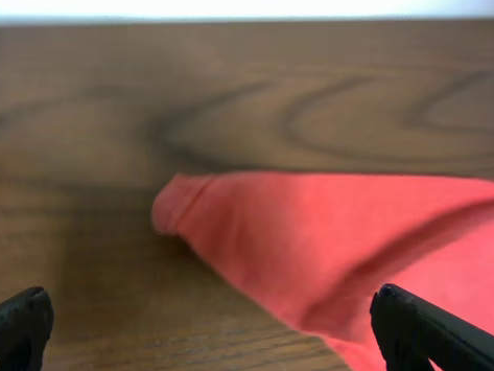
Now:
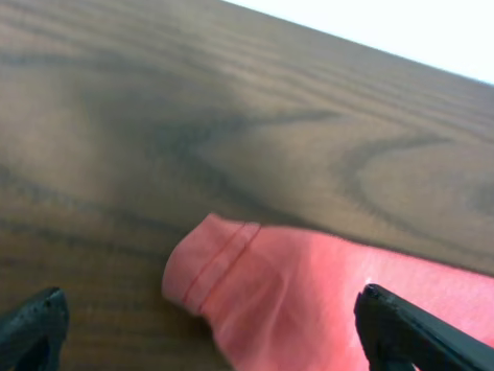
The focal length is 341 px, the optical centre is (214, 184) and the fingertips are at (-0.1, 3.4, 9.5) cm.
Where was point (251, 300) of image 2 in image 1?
[213, 222]
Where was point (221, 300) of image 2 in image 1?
[189, 224]
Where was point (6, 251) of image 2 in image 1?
[57, 228]
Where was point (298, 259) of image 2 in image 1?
[246, 191]
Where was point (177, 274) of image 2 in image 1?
[157, 215]
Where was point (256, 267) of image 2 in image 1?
[211, 201]
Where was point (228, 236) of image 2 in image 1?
[189, 186]
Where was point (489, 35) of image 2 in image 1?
out of view
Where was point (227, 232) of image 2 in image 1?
[189, 184]
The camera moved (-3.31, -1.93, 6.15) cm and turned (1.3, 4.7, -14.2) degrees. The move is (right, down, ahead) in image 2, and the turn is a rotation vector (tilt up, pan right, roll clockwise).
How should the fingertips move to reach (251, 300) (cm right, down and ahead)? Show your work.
In image 1: (213, 222)
Lens distortion: small
Without the rotation = (213, 222) rotated by (-1.3, -4.7, 14.2) degrees = (175, 225)
Shift in x = 175 − 251 = -76 px
Pixels from centre = 175 − 214 = -39 px
Depth = (focal length × move right − pixels from centre × move ahead) ÷ shift = (341 × (-3.31) − (-39) × 6.15) ÷ (-76) = (-1128.71 − (-239.85)) ÷ (-76) = -888.86 ÷ (-76) = 11.7 cm
Right of the camera = (x − centre x) × depth ÷ focal length = (251 − 214) × 11.7 ÷ 341 = 1.3 cm
Down from the camera = (y − centre y) × depth ÷ focal length = (300 − 184) × 11.7 ÷ 341 = 4.0 cm
From the fingertips = (right, down, depth) − fingertips = (1.3, 4.0, 11.7) − (-0.1, 3.4, 9.5) = (1.4, 0.6, 2.2) cm
Is that point where the fingertips would close? no
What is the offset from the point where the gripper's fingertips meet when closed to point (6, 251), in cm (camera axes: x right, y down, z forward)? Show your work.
In image 1: (57, 228)
Lens distortion: small
Without the rotation = (57, 228) rotated by (-1.3, -4.7, 14.2) degrees = (14, 193)
Shift in y = 193 − 251 = -58 px
Pixels from centre = 193 − 184 = 9 px
Depth = (focal length × move down − pixels from centre × move ahead) ÷ shift = (341 × (-1.93) − 9 × 6.15) ÷ (-58) = (-658.13 − 55.35) ÷ (-58) = -713.48 ÷ (-58) = 12.3 cm
Right of the camera = (x − centre x) × depth ÷ focal length = (6 − 214) × 12.3 ÷ 341 = -7.5 cm
Down from the camera = (y − centre y) × depth ÷ focal length = (251 − 184) × 12.3 ÷ 341 = 2.4 cm
From the fingertips = (right, down, depth) − fingertips = (-7.5, 2.4, 12.3) − (-0.1, 3.4, 9.5) = (-7.4, -1.0, 2.8) cm
Is that point where the fingertips would close? no
